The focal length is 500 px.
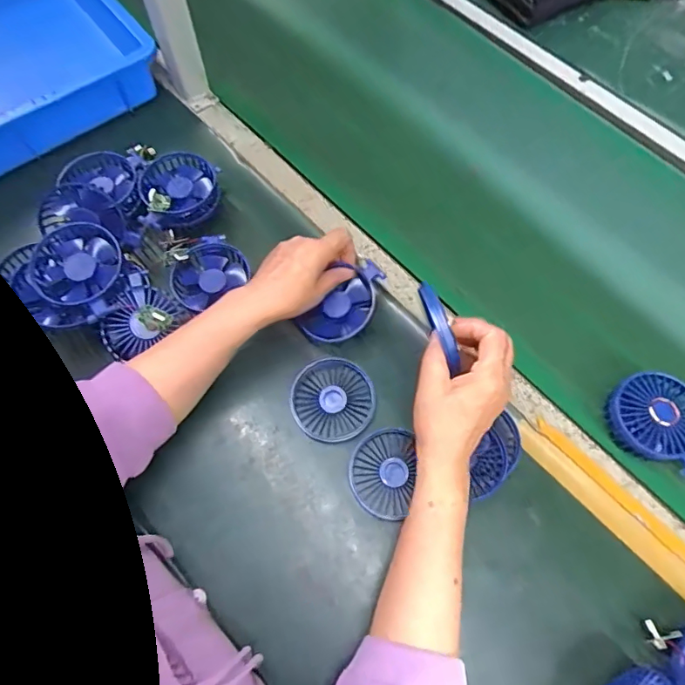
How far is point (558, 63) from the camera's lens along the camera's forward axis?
29.77 inches

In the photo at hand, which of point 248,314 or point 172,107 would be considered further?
point 172,107

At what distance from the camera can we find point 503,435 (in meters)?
0.508

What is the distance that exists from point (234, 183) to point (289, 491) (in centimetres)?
41.1

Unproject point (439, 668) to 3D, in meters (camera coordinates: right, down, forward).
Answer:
(0.071, 0.236, 0.360)

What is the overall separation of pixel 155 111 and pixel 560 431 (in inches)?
27.49

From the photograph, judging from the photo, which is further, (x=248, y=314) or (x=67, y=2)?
(x=67, y=2)

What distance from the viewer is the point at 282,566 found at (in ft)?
1.590

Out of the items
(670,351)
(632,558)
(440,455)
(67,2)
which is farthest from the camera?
(67,2)

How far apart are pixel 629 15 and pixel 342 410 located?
799 mm

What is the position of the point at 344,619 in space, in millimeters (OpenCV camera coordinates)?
(2, 257, 460)

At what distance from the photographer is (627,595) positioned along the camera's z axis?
447 millimetres

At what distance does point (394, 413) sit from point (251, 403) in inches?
6.25

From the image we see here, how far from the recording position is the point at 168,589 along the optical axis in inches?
14.51

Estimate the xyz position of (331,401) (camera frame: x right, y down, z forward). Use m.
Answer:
(-0.012, 0.064, 0.538)

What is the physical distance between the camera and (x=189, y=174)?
2.055ft

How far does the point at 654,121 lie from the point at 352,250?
522mm

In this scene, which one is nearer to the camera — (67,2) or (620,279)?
(620,279)

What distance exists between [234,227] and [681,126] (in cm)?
65.5

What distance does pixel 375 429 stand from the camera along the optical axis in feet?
1.723

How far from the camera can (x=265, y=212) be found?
25.85 inches

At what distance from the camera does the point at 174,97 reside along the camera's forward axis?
0.736 m

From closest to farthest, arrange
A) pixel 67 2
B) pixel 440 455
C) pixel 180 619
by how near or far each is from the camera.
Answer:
pixel 180 619, pixel 440 455, pixel 67 2
